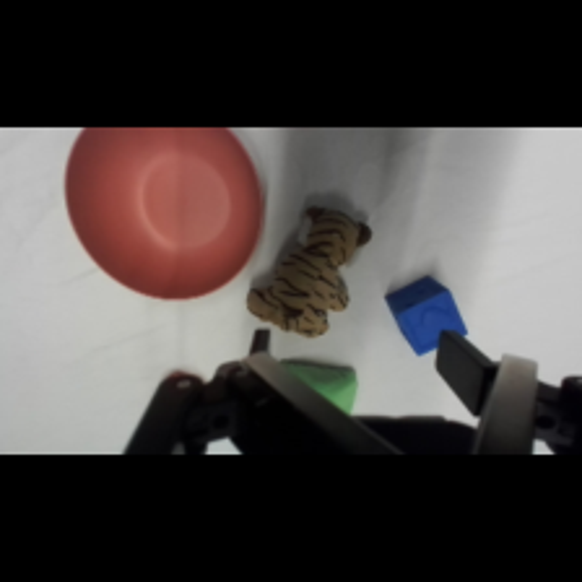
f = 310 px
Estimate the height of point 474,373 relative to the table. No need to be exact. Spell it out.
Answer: Two hundred forty-four millimetres.
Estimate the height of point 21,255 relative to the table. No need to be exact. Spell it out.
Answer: Zero millimetres.
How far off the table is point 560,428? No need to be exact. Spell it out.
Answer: Two hundred sixty-six millimetres.
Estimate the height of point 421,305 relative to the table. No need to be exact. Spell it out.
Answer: Fifty-two millimetres.
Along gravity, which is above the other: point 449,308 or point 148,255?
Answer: Point 449,308.
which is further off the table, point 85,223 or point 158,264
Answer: Point 85,223.
